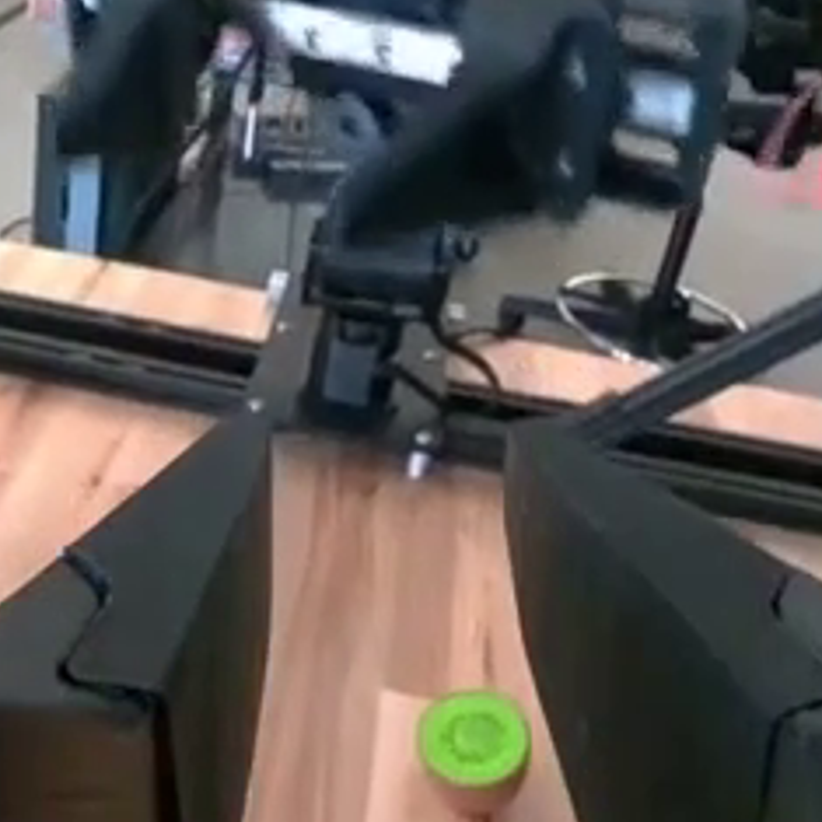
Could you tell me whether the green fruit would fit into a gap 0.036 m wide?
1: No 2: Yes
1
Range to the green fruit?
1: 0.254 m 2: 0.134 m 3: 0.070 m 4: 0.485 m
4
